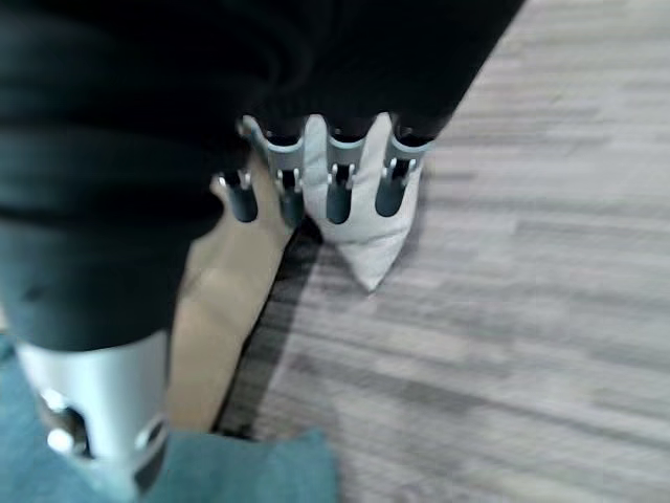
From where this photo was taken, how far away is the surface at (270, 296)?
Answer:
630 millimetres
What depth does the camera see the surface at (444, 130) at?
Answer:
744 millimetres
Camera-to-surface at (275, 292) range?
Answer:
630 millimetres
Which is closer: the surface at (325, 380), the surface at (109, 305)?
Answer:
the surface at (109, 305)
